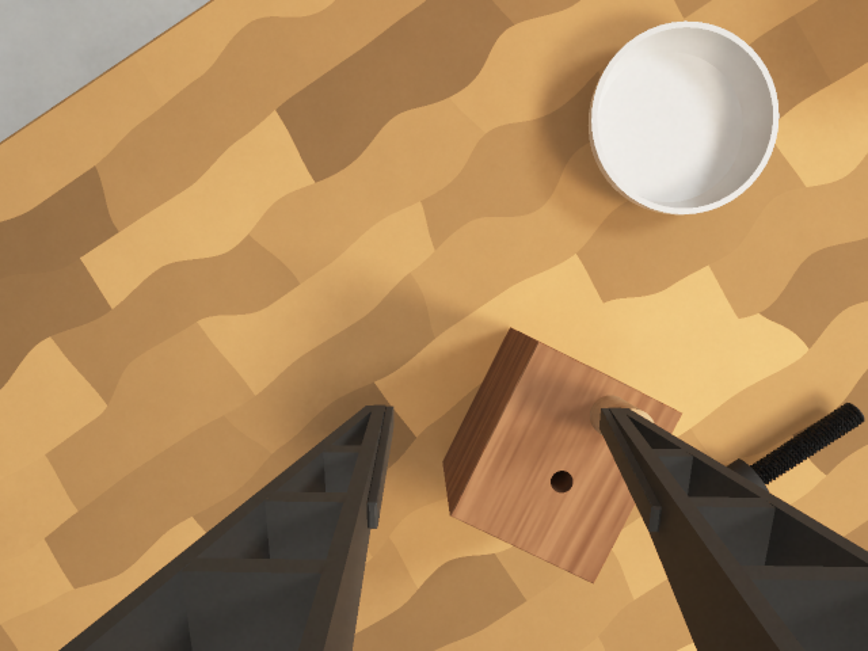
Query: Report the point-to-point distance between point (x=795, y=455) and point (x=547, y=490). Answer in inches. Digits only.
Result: 6
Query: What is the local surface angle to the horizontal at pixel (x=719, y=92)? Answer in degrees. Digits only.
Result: 0
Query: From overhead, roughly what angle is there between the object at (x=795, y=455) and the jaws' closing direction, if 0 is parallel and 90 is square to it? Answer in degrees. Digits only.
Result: 34
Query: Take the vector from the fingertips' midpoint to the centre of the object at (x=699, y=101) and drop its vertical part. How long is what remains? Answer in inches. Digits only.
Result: 6
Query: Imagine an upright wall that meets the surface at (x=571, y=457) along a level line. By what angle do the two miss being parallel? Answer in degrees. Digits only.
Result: 90
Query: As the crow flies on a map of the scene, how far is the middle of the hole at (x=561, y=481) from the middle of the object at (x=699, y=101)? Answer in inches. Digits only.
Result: 6
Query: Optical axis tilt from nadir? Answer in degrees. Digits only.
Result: 4
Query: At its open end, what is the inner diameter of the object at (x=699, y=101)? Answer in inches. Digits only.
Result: 3
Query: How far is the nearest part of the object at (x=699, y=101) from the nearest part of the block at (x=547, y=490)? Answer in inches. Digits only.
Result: 3
